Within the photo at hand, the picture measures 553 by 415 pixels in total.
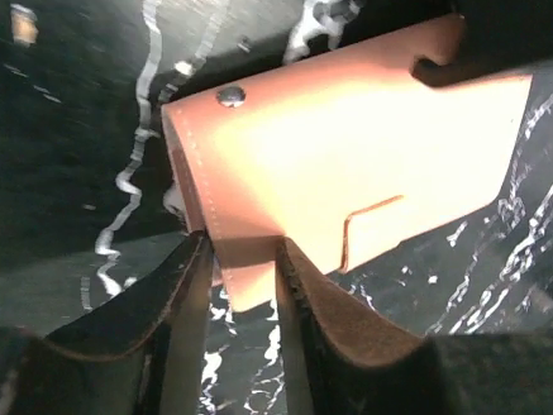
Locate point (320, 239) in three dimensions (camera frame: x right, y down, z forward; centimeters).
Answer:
(1.3, 1.0, 15.4)

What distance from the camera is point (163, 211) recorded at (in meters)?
0.147

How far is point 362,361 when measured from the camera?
0.043 m

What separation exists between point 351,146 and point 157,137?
5.1 centimetres

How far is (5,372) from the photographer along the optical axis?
0.032 meters

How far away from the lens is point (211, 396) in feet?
0.797

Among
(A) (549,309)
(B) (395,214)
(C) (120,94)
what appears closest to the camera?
(C) (120,94)

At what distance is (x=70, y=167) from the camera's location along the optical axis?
0.121 metres

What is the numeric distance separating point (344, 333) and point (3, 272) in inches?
4.01

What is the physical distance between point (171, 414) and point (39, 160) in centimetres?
7.2

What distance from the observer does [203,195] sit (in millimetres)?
121

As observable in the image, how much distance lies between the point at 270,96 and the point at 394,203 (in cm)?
5.9

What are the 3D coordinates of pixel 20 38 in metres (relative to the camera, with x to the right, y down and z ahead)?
(-0.052, -0.034, 0.095)

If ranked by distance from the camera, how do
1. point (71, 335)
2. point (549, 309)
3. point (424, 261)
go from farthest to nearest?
point (549, 309), point (424, 261), point (71, 335)

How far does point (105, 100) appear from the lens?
114 millimetres

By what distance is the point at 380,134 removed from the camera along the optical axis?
0.135 m

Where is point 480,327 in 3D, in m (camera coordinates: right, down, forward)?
(0.150, 0.088, 0.379)

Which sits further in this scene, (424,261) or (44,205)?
(424,261)

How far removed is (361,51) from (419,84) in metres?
0.018

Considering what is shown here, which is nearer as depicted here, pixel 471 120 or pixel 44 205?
pixel 44 205

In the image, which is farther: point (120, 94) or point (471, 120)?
point (471, 120)

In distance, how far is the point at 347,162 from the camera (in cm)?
13.6

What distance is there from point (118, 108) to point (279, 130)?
0.039 m
